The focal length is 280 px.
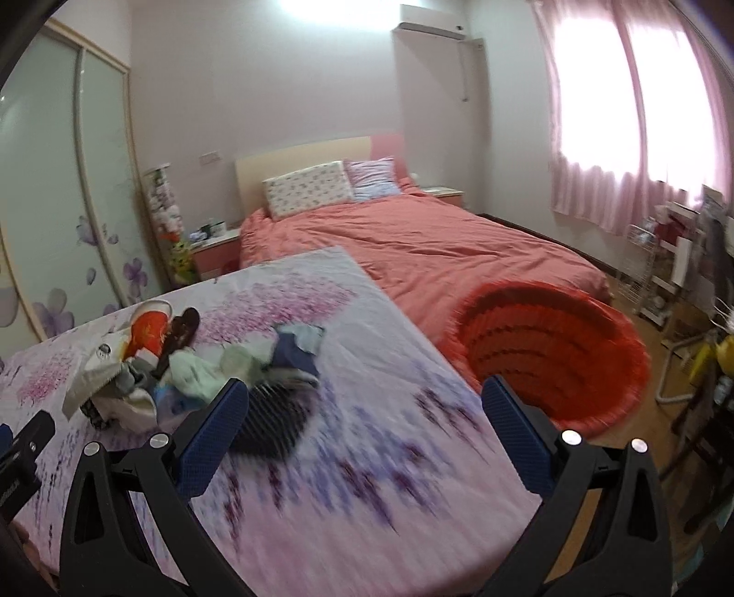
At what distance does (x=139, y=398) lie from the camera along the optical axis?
7.62 inches

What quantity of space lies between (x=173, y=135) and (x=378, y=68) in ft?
6.215

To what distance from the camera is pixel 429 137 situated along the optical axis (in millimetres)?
2477

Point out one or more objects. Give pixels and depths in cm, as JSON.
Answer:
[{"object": "red basket", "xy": [551, 354], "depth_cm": 40.8}]

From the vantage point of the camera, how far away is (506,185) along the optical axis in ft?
8.726

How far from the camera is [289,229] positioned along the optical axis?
1.734m

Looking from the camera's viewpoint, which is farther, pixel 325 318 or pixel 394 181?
pixel 394 181

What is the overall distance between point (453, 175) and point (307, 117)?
1.639m

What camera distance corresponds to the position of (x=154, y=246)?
6.303 ft

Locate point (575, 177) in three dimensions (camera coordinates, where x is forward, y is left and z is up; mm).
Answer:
(1793, -1793, 1050)

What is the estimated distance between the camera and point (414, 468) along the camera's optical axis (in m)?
0.181

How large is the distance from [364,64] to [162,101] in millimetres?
1808

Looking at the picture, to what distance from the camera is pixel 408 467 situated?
182mm

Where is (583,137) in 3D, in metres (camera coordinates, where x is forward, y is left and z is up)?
(1.556, -1.805, 1.347)

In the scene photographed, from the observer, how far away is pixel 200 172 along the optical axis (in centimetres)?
187.3

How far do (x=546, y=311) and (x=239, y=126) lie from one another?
2426 mm

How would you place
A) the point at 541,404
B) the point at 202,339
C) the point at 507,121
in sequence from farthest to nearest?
the point at 507,121, the point at 541,404, the point at 202,339

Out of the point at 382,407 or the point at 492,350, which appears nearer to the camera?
the point at 382,407
